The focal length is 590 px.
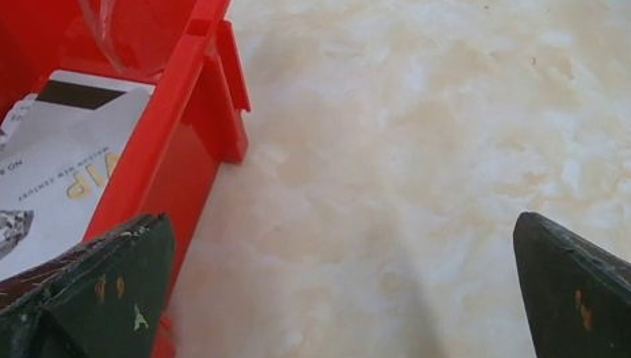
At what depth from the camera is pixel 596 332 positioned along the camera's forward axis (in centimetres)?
9.9

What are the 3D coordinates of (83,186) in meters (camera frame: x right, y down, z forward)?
(-0.092, 0.003, 0.241)

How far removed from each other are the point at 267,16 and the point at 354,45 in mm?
50

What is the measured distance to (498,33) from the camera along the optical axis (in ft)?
0.94

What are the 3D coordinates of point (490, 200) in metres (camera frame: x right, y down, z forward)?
(0.073, 0.009, 0.241)

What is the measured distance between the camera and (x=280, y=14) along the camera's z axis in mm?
303

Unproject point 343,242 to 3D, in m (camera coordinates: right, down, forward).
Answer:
(0.012, 0.025, 0.236)

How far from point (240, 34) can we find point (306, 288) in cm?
13.9

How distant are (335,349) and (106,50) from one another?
155mm

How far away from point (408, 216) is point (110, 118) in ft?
0.44

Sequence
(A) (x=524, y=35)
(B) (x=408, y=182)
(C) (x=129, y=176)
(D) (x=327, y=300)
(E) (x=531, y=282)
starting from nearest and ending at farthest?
1. (E) (x=531, y=282)
2. (C) (x=129, y=176)
3. (D) (x=327, y=300)
4. (B) (x=408, y=182)
5. (A) (x=524, y=35)

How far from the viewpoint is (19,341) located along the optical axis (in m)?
0.09

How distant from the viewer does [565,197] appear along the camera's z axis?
0.24 metres

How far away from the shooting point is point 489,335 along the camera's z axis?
0.21m

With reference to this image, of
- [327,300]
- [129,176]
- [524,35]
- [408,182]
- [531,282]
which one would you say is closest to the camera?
[531,282]

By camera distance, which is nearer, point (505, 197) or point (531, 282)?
point (531, 282)

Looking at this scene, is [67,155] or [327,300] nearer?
[327,300]

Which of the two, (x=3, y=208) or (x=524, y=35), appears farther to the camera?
(x=524, y=35)

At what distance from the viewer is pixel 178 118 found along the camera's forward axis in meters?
0.18

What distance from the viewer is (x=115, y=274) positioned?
4.64 inches

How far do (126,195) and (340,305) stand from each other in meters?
0.10

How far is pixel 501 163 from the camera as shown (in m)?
0.25

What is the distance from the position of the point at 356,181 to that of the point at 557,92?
106mm
